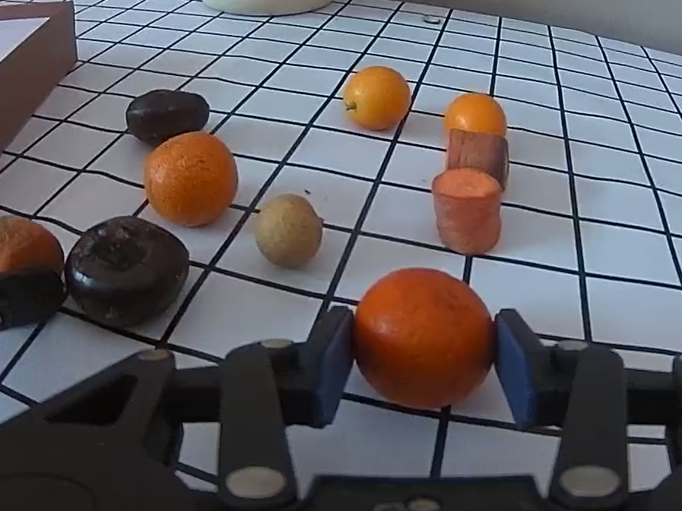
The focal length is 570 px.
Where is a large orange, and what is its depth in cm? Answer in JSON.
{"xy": [423, 330], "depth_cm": 12.9}
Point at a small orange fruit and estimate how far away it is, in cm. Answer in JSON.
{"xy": [191, 169], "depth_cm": 20.4}
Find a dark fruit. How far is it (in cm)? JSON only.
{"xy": [128, 269], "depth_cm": 16.2}
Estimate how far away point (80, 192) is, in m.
0.226
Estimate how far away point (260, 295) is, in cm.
19.4
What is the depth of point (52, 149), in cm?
25.1
